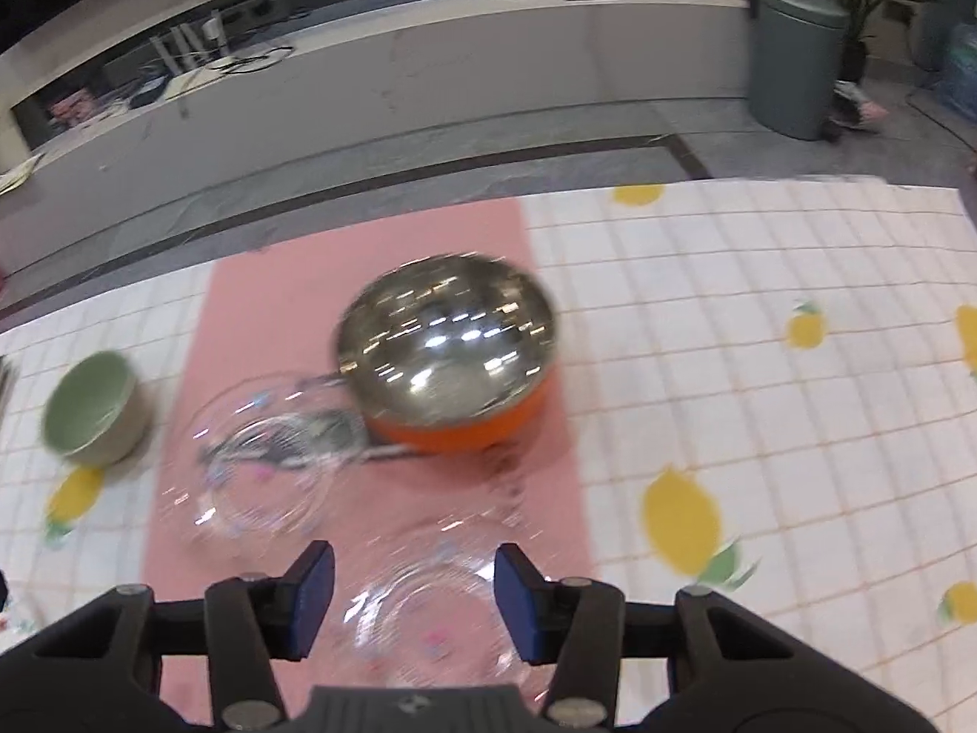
Any idea how wide the orange bowl at (446, 367) is? Measure in cm.
Answer:
12.4 centimeters
Not the pixel distance, the real one: how far is the checked tablecloth at (757, 384) from the orange bowl at (446, 367)? Measure in cm.
Answer:
21.0 centimeters
